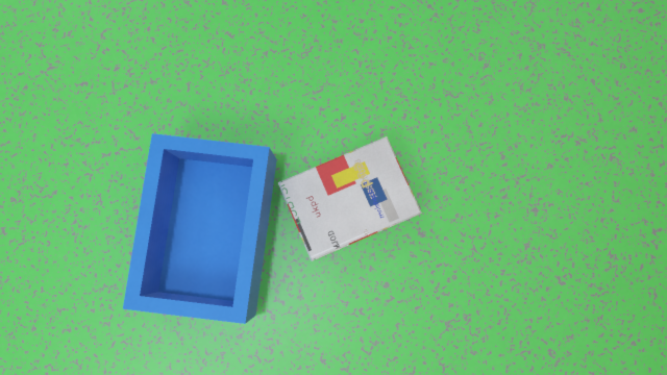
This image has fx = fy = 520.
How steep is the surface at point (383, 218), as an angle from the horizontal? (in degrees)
0
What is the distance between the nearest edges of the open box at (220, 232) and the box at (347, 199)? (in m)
0.004
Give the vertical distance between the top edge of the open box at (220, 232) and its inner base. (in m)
0.026
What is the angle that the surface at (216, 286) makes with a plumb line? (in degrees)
90
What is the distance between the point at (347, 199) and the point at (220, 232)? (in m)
0.070
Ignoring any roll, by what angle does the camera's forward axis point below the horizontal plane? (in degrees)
83
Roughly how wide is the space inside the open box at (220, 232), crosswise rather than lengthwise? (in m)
0.045
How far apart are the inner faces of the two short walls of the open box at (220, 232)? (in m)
0.072
